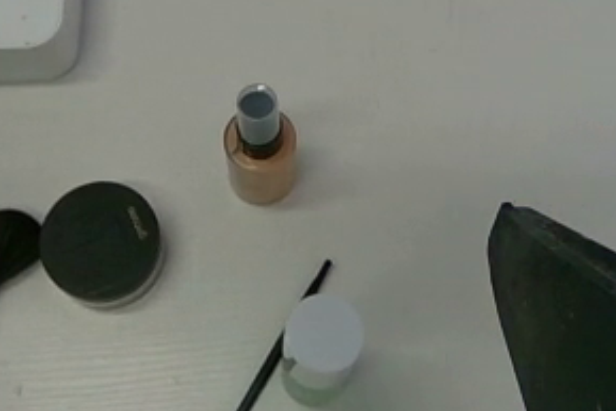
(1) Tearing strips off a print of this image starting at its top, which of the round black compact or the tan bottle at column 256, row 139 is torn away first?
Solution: The tan bottle
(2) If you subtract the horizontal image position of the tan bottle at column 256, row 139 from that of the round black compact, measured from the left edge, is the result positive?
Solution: No
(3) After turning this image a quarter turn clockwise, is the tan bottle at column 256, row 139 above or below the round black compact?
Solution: Below
